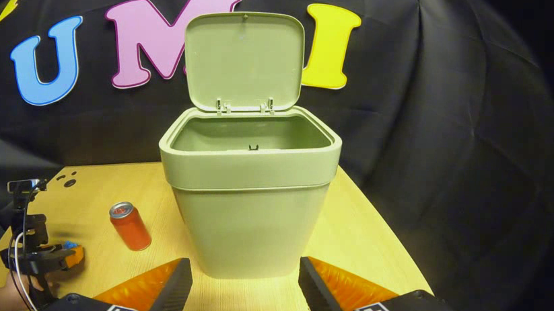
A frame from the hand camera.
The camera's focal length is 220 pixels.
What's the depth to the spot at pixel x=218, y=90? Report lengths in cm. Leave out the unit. 33.5
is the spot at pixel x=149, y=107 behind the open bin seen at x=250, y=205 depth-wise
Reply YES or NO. YES
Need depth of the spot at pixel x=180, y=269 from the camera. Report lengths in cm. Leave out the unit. 10.8
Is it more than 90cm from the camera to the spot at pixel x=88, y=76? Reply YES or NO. NO
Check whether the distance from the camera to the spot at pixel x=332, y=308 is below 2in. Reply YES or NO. NO
